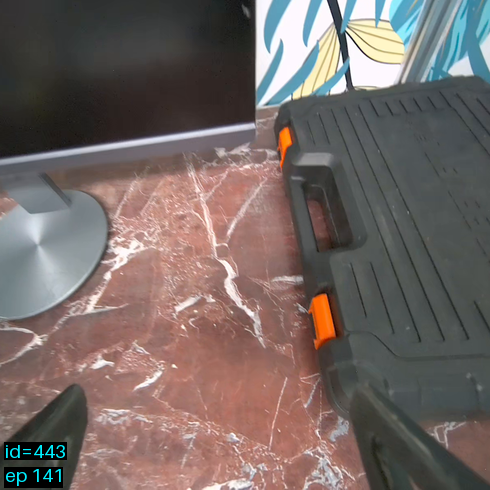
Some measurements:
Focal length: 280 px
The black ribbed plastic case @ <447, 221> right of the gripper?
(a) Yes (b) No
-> a
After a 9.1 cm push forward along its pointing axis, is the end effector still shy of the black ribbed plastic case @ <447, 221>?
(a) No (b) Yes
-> b
